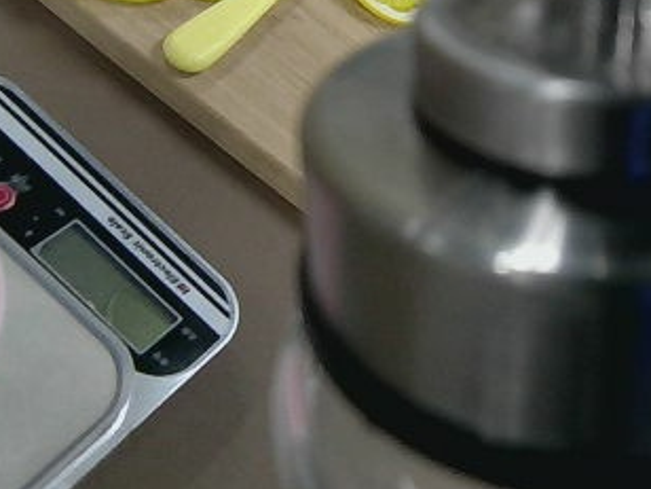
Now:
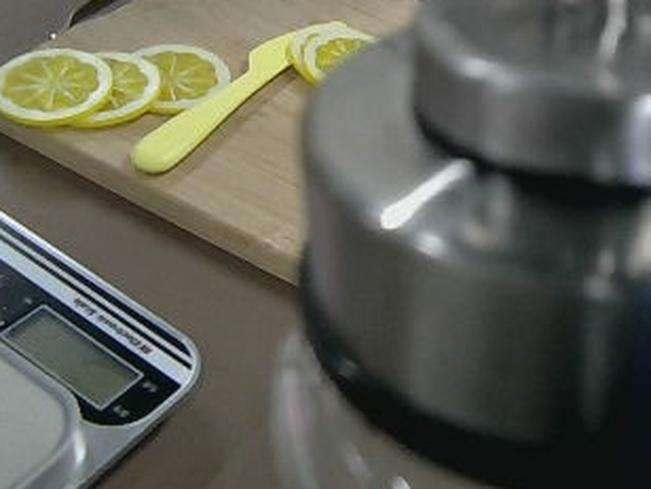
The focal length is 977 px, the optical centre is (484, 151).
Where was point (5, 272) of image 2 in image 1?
[33, 171]
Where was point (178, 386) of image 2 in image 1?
[217, 337]
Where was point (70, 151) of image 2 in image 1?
[93, 23]
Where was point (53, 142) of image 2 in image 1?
[74, 9]
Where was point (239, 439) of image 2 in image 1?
[262, 390]
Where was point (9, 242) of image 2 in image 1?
[35, 133]
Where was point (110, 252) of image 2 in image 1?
[130, 152]
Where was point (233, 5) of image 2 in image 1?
out of view
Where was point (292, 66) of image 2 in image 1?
out of view
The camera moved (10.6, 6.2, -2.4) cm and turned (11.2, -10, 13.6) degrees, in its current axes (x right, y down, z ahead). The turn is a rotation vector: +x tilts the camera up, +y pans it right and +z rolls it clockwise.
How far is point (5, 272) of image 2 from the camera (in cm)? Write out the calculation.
Match in image 1: (33, 171)
Lens distortion: small
Corrected for the turn = (33, 171) rotated by (-11.2, 10, -13.6) degrees = (253, 441)
Parallax in x = 253 − 5 = 248 px
Pixels from centre = 253 − 484 = -231 px
Depth = (focal length × move right − pixels from centre × move ahead) ÷ parallax = (977 × 10.6 − (-231) × (-2.4)) ÷ 248 = (10356.2 − 554.4) ÷ 248 = 9801.8 ÷ 248 = 39.5 cm
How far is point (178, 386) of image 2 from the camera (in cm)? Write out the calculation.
Match in image 1: (217, 337)
Lens distortion: small
Corrected for the turn = (217, 337) rotated by (-11.2, 10, -13.6) degrees = (457, 576)
Parallax in x = 457 − 178 = 279 px
Pixels from centre = 457 − 484 = -27 px
Depth = (focal length × move right − pixels from centre × move ahead) ÷ parallax = (977 × 10.6 − (-27) × (-2.4)) ÷ 279 = (10356.2 − 64.8) ÷ 279 = 10291.4 ÷ 279 = 36.9 cm
